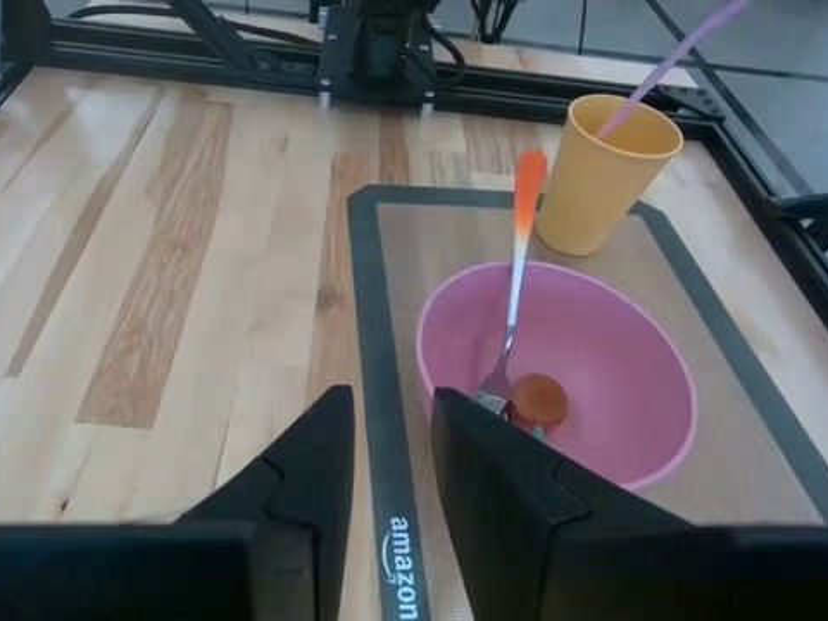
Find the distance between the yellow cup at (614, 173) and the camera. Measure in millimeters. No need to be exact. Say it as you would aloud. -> three hundred ninety-three millimetres
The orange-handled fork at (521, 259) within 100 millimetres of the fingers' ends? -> no
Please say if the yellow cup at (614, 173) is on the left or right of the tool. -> right
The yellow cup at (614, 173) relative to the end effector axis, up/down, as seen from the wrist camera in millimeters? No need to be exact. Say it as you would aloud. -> eleven millimetres up
